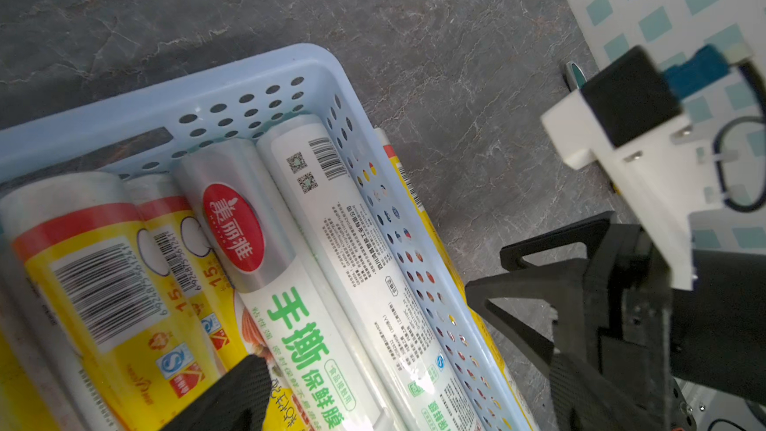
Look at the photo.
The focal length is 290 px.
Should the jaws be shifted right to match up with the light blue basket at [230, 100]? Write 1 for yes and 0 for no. 0
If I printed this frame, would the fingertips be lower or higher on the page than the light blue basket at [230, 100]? Lower
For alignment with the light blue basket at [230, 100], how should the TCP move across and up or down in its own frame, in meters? Left by 0.090 meters; up by 0.065 meters
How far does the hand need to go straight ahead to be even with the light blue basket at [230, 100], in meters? About 0.098 meters
